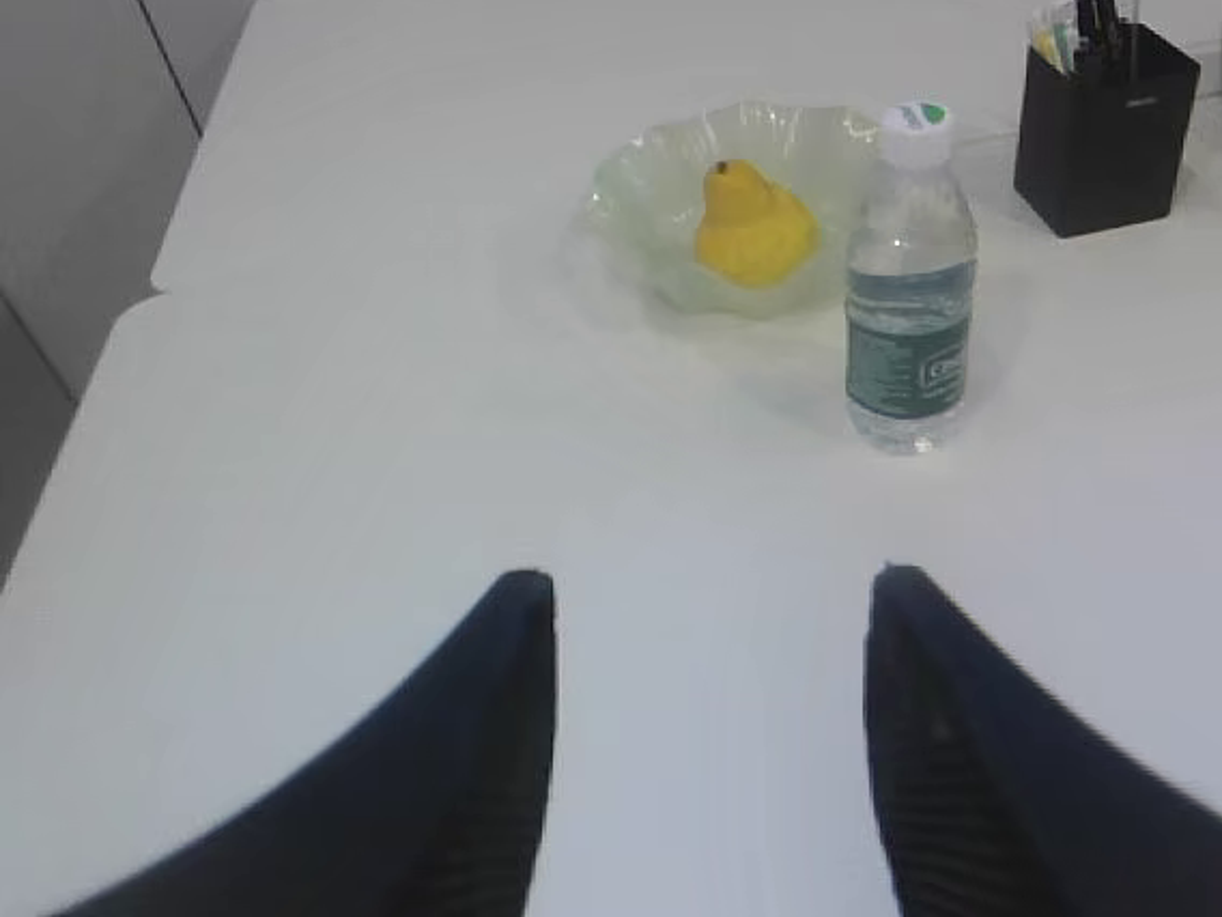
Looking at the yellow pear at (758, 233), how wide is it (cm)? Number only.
6.9
